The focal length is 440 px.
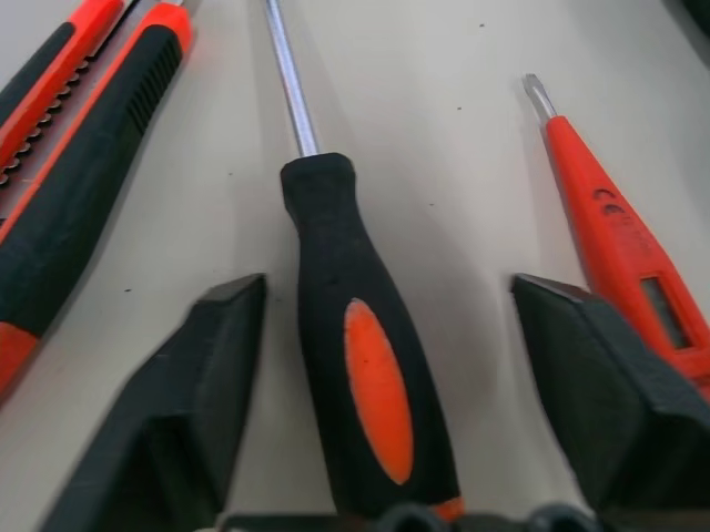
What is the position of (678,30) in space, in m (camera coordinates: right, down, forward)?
(0.109, -0.080, 0.147)

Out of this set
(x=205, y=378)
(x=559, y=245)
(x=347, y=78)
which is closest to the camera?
(x=205, y=378)

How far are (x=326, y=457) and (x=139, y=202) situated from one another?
7.9cm

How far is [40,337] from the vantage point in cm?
9.5

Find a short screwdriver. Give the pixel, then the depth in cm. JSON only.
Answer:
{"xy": [355, 366], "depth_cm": 7.9}

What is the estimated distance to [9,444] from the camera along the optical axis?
0.089m

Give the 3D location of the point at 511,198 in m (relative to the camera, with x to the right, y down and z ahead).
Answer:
(0.042, -0.018, 0.118)

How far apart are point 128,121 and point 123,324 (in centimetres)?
5.3

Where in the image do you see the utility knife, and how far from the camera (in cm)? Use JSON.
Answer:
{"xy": [101, 165], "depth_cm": 10.4}

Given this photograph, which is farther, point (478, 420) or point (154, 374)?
point (478, 420)

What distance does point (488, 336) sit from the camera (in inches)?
3.99

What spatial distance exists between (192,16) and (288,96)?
48 millimetres

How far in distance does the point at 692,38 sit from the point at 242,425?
0.183 meters

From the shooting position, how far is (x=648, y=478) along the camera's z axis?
6.3cm

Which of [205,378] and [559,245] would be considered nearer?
[205,378]

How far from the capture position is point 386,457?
0.074 metres

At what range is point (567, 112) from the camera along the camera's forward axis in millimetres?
131

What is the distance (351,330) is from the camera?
8.2cm

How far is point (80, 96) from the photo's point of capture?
12.2 cm
